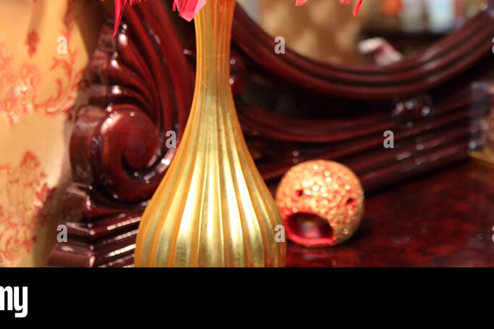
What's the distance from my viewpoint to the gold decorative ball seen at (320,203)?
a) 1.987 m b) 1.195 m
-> b) 1.195 m
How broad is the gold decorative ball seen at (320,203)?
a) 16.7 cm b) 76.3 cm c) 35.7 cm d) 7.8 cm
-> d) 7.8 cm
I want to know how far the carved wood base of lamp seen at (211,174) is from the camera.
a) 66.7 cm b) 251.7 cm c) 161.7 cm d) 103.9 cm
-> d) 103.9 cm
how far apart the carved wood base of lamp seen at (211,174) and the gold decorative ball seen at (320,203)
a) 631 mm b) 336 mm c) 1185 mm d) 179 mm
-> d) 179 mm
